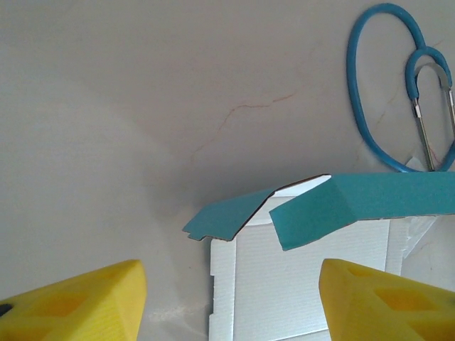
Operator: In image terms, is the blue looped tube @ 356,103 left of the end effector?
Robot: no
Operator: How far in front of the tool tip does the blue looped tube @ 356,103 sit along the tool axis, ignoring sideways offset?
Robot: About 0.242 meters, forward only.
